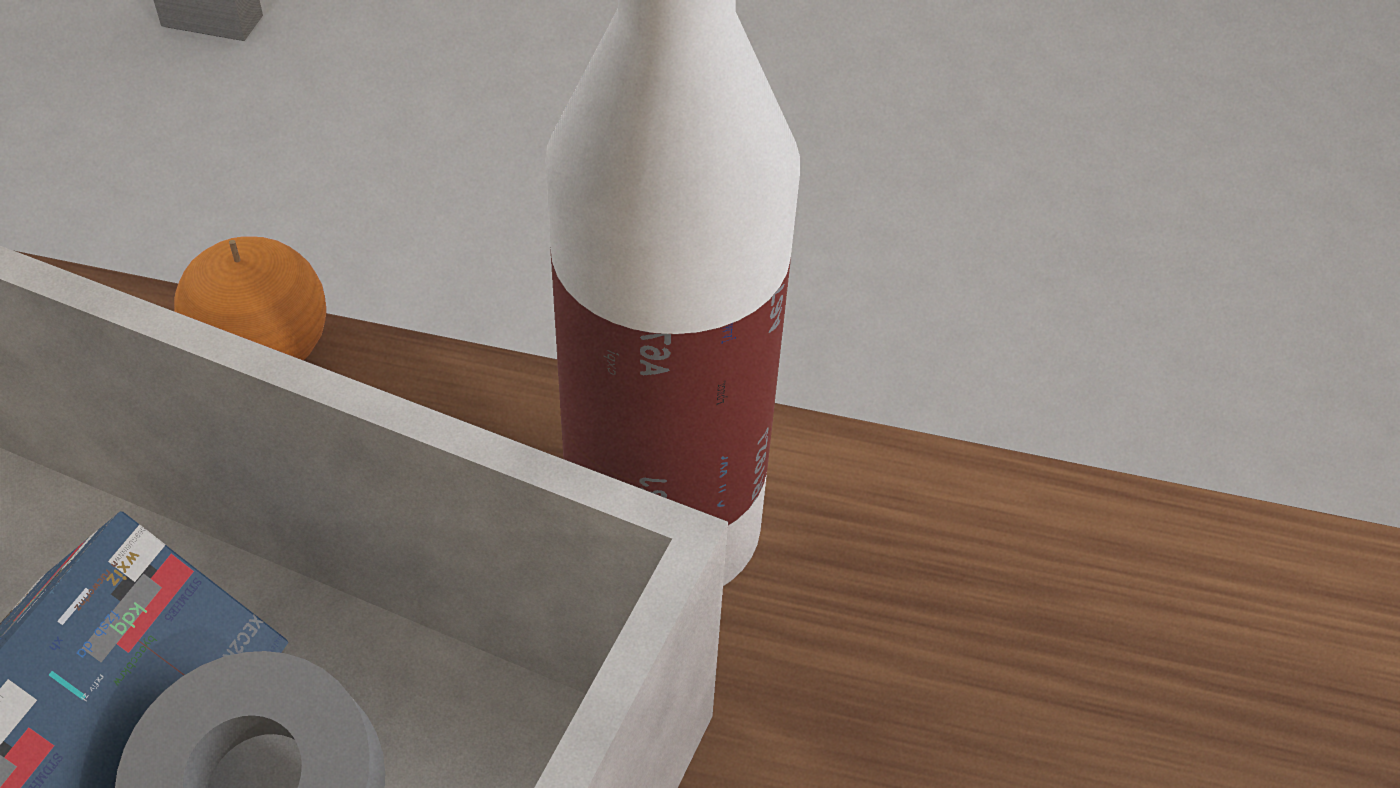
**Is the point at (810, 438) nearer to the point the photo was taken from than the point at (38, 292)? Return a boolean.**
false

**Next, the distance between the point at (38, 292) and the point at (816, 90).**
approximately 73.0 inches

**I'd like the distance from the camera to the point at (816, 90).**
approximately 88.4 inches

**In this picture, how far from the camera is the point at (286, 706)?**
approximately 16.0 inches

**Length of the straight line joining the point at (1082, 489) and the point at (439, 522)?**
approximately 10.5 inches

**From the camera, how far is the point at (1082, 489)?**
approximately 23.6 inches

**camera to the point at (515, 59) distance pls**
approximately 89.4 inches

